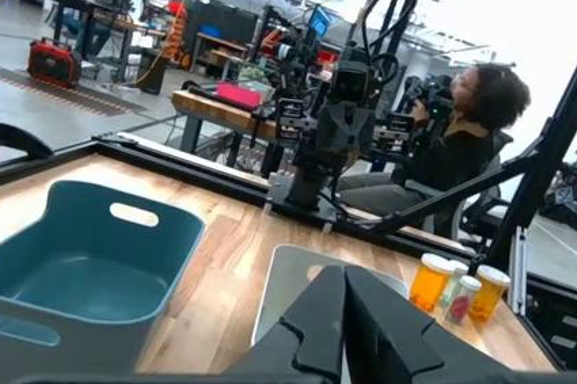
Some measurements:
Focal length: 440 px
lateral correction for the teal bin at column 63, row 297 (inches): 9 left
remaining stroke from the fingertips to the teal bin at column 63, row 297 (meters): 0.23
